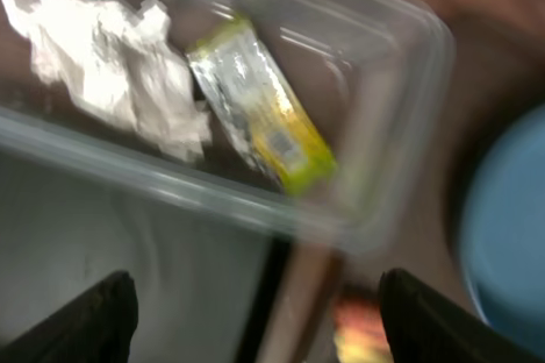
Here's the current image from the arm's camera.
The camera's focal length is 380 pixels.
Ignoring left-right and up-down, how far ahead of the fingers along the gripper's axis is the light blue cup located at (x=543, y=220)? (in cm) 18.5 cm
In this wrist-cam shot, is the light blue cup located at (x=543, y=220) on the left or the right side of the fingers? right
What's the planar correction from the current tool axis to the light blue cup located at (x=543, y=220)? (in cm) 24.0 cm to the right, 11.4 cm down
